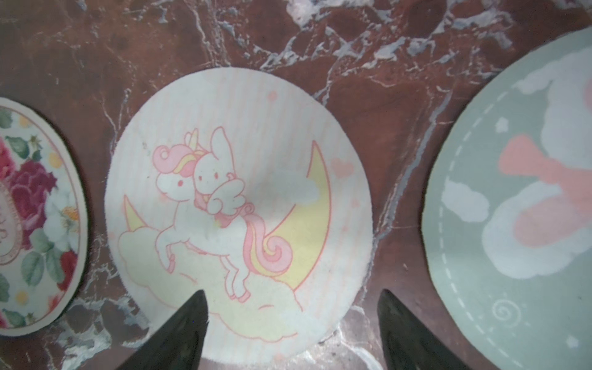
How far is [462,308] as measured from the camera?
0.113 metres

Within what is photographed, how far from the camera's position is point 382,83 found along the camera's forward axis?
11.6 cm

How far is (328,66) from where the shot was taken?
0.396ft

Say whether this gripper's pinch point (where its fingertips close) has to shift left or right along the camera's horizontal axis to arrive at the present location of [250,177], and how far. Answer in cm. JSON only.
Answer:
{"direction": "left", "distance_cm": 2.6}

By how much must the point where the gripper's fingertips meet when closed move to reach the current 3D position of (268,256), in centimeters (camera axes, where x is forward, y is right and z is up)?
(3.6, -1.5, 0.7)

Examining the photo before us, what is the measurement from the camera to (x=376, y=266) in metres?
0.122

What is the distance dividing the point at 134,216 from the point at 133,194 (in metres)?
0.014

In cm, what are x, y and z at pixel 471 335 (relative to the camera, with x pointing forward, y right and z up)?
(11.3, 9.9, -7.8)

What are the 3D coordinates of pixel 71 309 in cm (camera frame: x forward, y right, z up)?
(16.1, -17.0, -9.2)

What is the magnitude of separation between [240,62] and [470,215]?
0.154 m

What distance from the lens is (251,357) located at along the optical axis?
136mm

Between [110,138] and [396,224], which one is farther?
[110,138]

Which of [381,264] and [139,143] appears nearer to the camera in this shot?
[381,264]

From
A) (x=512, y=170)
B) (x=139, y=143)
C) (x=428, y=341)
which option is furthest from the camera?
(x=139, y=143)

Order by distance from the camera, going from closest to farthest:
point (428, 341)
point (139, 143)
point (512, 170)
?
point (428, 341) → point (512, 170) → point (139, 143)

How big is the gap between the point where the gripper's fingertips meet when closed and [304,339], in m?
0.054

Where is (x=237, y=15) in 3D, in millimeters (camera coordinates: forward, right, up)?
(128, -33, 95)

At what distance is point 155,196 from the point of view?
14.3 centimetres

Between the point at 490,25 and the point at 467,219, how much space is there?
0.307ft

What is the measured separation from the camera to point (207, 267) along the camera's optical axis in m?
0.139

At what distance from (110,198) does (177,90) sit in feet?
0.288

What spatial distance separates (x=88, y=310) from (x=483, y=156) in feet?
0.918

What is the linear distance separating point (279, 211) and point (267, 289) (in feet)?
0.155

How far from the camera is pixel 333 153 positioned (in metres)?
0.121

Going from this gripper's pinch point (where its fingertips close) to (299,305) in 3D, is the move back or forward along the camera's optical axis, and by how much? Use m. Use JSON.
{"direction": "forward", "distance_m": 0.034}

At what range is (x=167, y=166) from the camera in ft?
0.460

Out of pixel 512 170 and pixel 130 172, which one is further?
pixel 130 172
